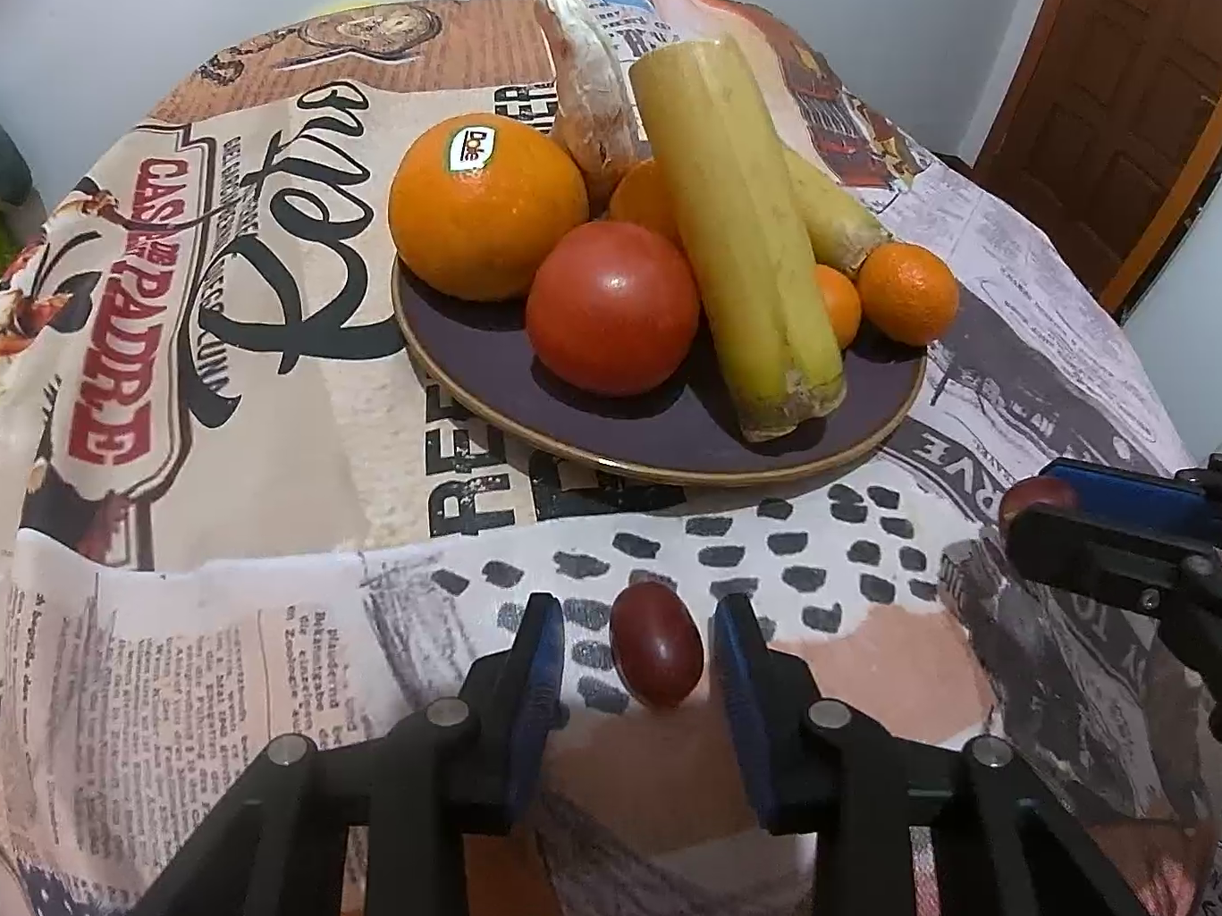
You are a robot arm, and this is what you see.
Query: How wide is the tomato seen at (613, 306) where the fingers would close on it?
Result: Roughly 45 mm
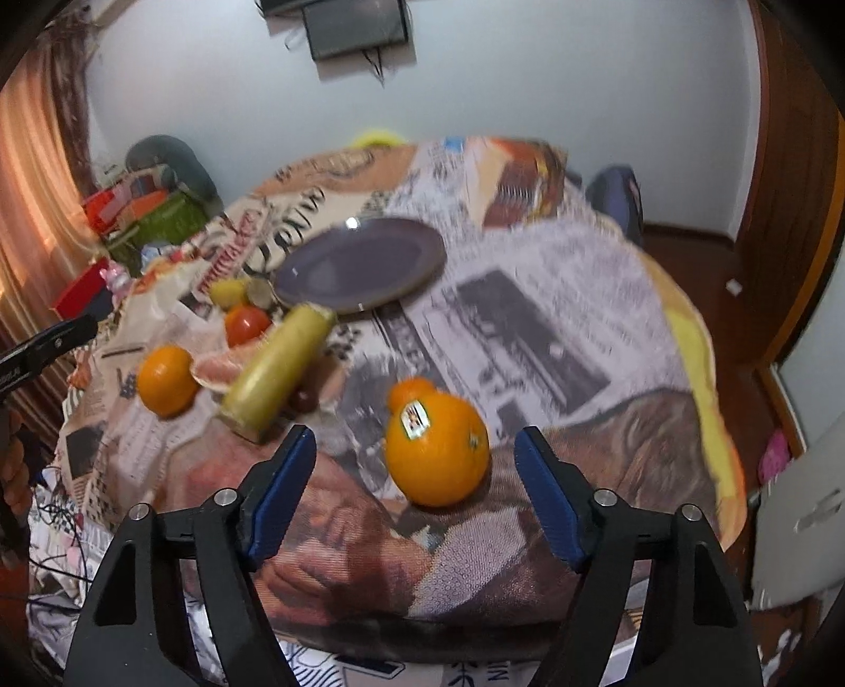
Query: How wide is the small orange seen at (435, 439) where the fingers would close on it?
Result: Roughly 57 mm
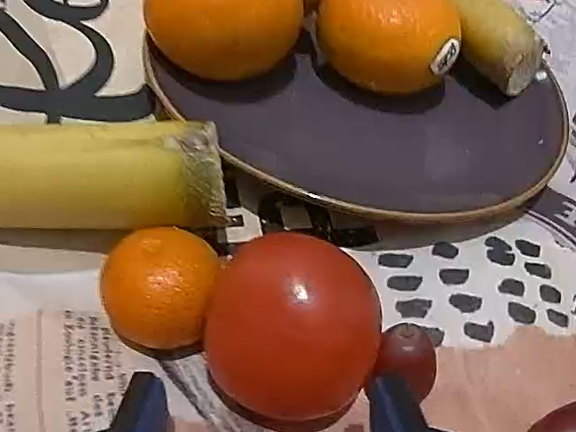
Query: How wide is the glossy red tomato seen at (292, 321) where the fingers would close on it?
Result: Roughly 44 mm
